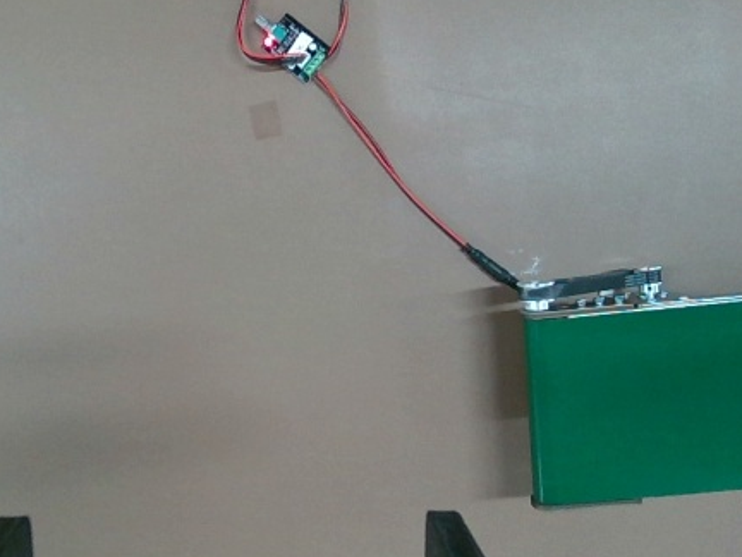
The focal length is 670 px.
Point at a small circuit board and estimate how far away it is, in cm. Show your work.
Pixel: (287, 36)
Endpoints: (260, 18), (320, 67)
Size in the image = sqrt((320 - 260)**2 + (67 - 18)**2) = 77 px
Real size ~ 6.5 cm
Distance = focal length * real size / size in the image = 670 * 6.5 / 77 = 56.6 cm
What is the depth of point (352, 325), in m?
0.58
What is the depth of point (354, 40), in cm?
55.2
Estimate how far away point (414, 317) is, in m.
0.57
